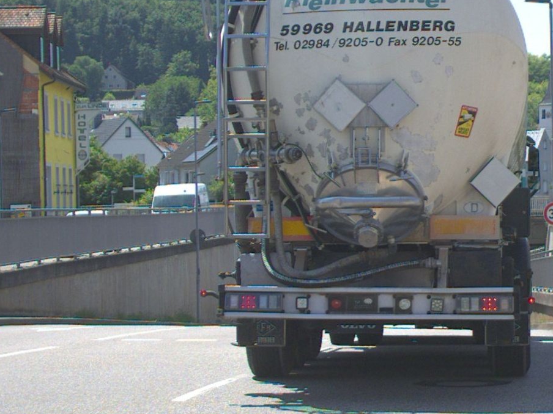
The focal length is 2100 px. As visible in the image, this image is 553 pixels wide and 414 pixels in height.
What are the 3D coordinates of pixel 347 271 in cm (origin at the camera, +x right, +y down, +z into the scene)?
(54, 49, 1614)

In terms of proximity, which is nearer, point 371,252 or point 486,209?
point 486,209

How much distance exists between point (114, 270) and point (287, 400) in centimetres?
4069

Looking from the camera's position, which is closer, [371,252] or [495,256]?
[495,256]

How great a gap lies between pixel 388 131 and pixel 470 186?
88 cm

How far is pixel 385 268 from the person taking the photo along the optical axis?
16.4m

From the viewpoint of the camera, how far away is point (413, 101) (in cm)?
1585

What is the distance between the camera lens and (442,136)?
16.0 metres

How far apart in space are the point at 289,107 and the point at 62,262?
3312 centimetres

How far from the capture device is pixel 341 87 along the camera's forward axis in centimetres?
1598

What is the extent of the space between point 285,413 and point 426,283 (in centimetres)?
176

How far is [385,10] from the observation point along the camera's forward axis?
16000mm

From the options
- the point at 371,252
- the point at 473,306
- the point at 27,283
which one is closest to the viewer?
the point at 473,306

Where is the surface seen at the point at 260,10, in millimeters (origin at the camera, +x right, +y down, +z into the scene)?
(-123, -1521, 16311)

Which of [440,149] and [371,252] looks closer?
[440,149]

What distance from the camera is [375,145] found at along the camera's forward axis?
15.9 meters

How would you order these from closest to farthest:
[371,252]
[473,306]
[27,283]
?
[473,306]
[371,252]
[27,283]

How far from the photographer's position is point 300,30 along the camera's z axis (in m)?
16.1

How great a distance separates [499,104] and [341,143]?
1279mm

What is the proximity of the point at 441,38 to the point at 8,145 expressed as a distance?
65.3 m

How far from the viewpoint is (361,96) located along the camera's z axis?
15912 millimetres

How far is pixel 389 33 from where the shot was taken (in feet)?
52.4

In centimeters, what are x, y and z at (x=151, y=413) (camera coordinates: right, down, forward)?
(-93, 152, 1563)
